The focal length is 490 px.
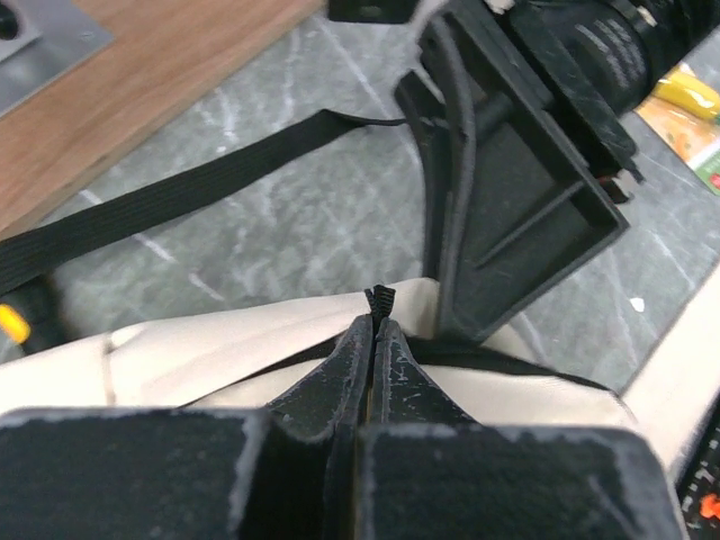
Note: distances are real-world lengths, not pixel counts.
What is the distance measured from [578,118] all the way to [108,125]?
294 mm

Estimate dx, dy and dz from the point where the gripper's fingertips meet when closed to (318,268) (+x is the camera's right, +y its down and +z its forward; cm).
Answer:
(-3.2, -1.9, 16.7)

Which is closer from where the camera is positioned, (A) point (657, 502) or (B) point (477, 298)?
(A) point (657, 502)

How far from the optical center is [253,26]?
1.199ft

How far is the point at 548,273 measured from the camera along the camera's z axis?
174mm

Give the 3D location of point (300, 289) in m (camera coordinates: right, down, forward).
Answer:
(-0.037, 0.013, 0.311)

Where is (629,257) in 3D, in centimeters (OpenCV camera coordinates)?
(19.3, -0.9, 33.2)

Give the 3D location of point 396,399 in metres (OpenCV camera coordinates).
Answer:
(0.006, 0.023, 0.084)

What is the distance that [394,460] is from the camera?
3.2 cm

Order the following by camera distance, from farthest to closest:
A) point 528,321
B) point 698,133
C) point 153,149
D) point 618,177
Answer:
point 698,133, point 153,149, point 528,321, point 618,177

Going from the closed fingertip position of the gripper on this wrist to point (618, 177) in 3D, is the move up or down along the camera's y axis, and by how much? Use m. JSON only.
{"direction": "up", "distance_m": 0.052}

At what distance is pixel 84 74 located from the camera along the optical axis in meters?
0.34

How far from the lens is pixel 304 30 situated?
15.02 inches

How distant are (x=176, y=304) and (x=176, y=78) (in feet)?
0.52

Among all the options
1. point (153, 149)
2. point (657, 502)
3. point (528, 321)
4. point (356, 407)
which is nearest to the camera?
point (657, 502)

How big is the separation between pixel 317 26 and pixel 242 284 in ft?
0.71

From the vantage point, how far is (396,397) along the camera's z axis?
8.4 centimetres

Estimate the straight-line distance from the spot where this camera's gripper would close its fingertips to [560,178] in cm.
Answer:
8.4

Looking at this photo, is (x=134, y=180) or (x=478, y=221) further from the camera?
(x=134, y=180)

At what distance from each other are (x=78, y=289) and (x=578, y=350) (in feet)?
1.03

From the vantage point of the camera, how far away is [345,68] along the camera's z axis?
1.221 feet

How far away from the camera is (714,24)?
18.5 centimetres

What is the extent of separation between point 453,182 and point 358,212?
6.44 inches

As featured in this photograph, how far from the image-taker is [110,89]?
1.108ft

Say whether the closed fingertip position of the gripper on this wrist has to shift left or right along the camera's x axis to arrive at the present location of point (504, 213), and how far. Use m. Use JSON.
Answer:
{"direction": "right", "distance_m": 0.046}

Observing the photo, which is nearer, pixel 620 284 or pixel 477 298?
pixel 477 298

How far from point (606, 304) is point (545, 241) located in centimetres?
17.9
